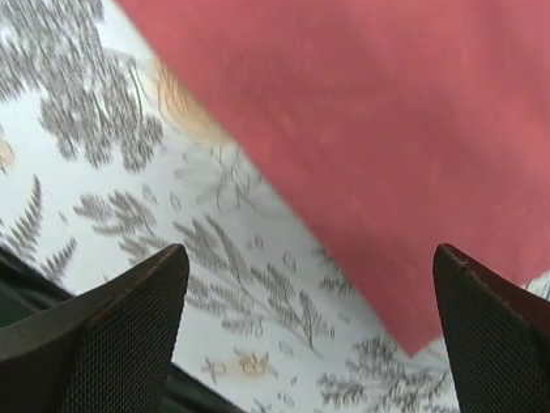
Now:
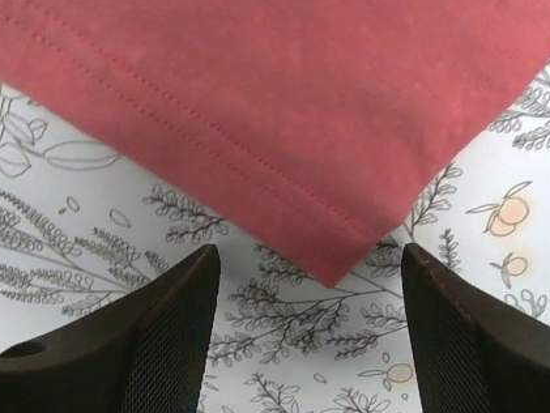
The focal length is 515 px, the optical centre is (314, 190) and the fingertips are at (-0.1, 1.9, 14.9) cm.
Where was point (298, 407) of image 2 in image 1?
out of view
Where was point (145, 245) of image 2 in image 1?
[302, 286]
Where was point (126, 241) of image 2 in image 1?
[288, 279]
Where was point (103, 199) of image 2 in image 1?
[282, 243]
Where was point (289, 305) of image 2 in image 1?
[401, 365]
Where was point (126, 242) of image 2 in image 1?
[287, 280]
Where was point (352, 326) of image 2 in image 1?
[449, 399]
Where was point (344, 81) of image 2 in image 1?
[466, 196]
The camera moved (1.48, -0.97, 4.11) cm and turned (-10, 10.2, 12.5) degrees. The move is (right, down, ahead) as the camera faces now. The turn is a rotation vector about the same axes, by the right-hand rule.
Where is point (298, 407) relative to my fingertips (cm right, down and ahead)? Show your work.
Match in image 1: out of view, so can't triangulate
Depth by eye: about 18.2 cm
Right of the camera = (x - centre x) * depth / focal length = (298 - 314) * 18.2 / 515 = -0.6 cm
Down from the camera = (y - centre y) * depth / focal length = (407 - 190) * 18.2 / 515 = 7.7 cm
From the fingertips = (right, down, depth) - fingertips = (-0.6, 7.7, 18.2) - (-0.1, 1.9, 14.9) = (-0.5, 5.8, 3.3) cm
Is that point where the fingertips would close? no
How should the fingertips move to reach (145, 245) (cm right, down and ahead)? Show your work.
Match in image 1: (302, 286)
Lens distortion: small
With the camera's turn undone = (302, 286) rotated by (10, -10.2, -12.5) degrees = (222, 207)
Parallax in x = 222 - 145 = 77 px
Pixels from centre = 222 - 314 = -92 px
Depth = (focal length * move right - pixels from centre * move ahead) / parallax = (515 * 1.48 - (-92) * 4.11) / 77 = (762.2 - (-378.12)) / 77 = 1140.32 / 77 = 14.8 cm
Right of the camera = (x - centre x) * depth / focal length = (145 - 314) * 14.8 / 515 = -4.9 cm
Down from the camera = (y - centre y) * depth / focal length = (245 - 190) * 14.8 / 515 = 1.6 cm
From the fingertips = (right, down, depth) - fingertips = (-4.9, 1.6, 14.8) - (-0.1, 1.9, 14.9) = (-4.8, -0.3, -0.1) cm
Is that point where the fingertips would close? maybe
